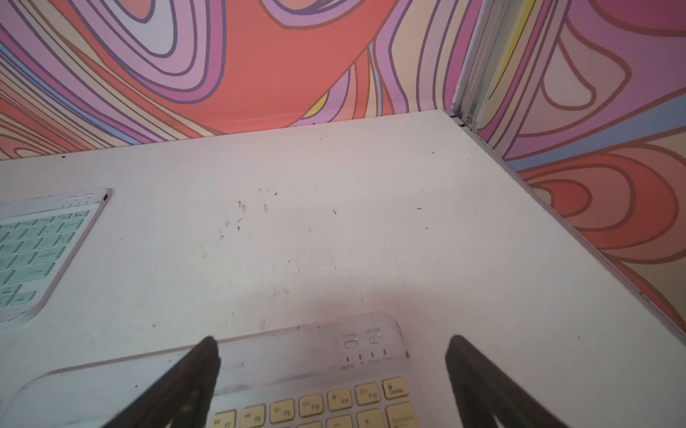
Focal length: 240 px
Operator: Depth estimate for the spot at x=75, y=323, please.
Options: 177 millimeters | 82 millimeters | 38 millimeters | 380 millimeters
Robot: 177 millimeters
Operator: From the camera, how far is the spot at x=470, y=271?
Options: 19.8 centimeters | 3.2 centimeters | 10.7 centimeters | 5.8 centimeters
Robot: 19.8 centimeters
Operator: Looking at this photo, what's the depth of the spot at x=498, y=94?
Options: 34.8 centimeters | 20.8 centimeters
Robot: 34.8 centimeters
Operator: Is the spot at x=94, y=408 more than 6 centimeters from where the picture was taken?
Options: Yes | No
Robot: Yes
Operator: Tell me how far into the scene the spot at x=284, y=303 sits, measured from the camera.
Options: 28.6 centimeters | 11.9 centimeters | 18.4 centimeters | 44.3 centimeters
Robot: 18.4 centimeters
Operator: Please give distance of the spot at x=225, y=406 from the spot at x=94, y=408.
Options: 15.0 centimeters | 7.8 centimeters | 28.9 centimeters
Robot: 7.8 centimeters
